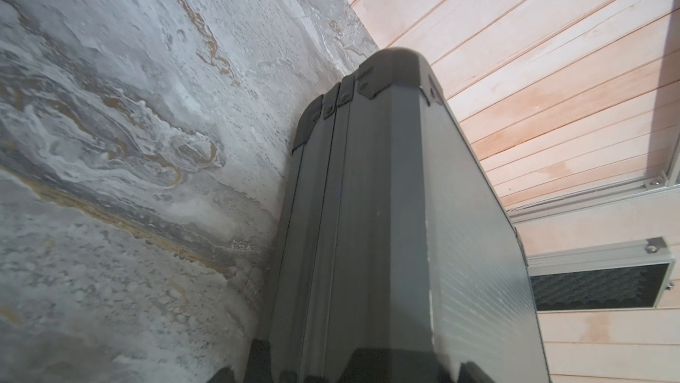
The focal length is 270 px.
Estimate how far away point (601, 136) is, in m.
0.540
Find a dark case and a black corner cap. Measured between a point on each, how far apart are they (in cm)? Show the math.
Dark case: at (399, 294), depth ≈ 9.4 cm
Black corner cap: at (307, 119), depth ≈ 18.9 cm
Difference across the image ≈ 10.5 cm
Depth difference = 18.9 - 9.4 = 9.5 cm
Straight-line distance = sqrt(difference across the image^2 + depth difference^2) = sqrt(10.5^2 + 9.5^2) = 14.2 cm
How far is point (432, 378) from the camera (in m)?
0.084
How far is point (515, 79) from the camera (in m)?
0.442
